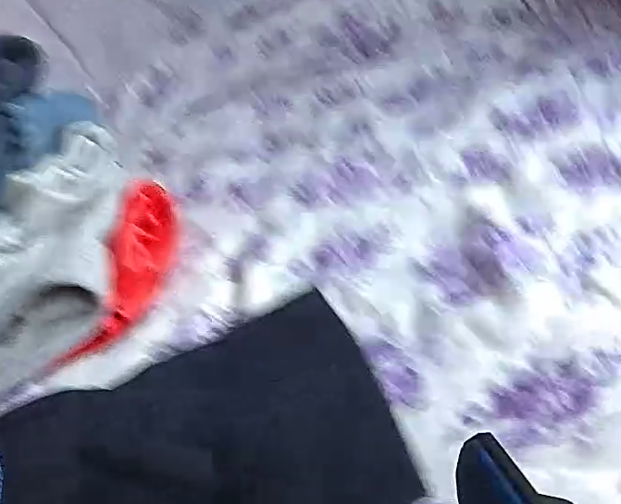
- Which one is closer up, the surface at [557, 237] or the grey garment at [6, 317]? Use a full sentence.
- In the depth comparison of the surface at [557, 237] and the grey garment at [6, 317], the closer one is the surface at [557, 237].
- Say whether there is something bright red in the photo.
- Yes, there is a bright red item on the left side.
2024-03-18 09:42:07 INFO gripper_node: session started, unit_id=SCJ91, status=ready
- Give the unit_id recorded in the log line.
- SCJ91
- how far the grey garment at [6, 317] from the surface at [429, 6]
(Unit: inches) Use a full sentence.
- Taking depth into account, the grey garment at [6, 317] and the surface at [429, 6] are 20.2in apart.
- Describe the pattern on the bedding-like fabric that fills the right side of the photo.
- Purple blotches on white
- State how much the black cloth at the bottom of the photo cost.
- Can't tell from the photo
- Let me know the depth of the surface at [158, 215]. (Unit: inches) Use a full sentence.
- The surface at [158, 215] appears at a camera distance of 16.9in.
